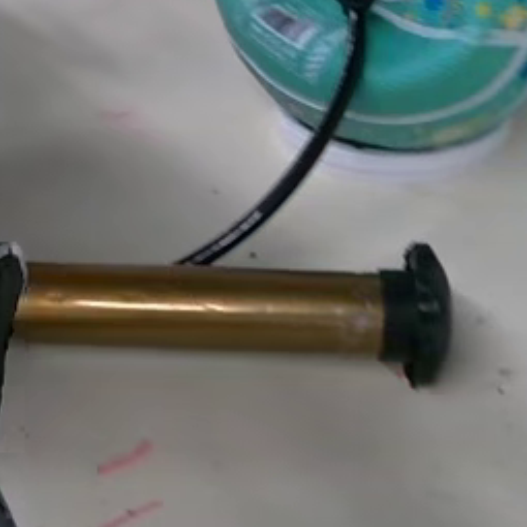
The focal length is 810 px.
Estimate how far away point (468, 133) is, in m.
0.339
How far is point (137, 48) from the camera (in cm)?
49.9
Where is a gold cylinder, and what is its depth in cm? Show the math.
Position in the image: (79, 304)
Edge pixels: (198, 349), (201, 268)
Size in the image = √((201 − 198)² + (349 − 268)²) = 81 px
Actual size ≈ 2.7 cm
Depth = focal length × actual size ÷ size in the image = 810 × 2.7 ÷ 81 = 27.0 cm
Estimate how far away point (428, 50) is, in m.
0.307
